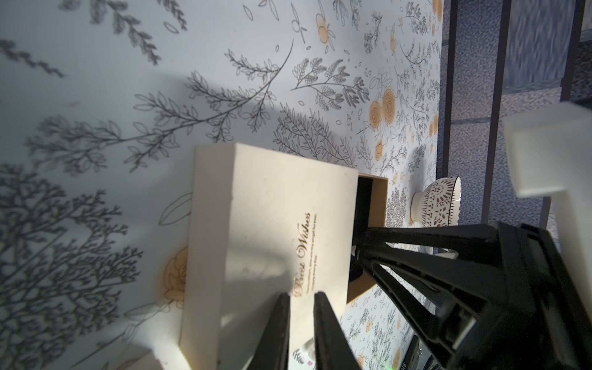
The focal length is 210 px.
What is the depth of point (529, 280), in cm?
10.7
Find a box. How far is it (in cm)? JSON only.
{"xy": [274, 204], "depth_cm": 8.5}
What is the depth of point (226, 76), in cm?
10.3
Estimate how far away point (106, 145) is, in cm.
7.4
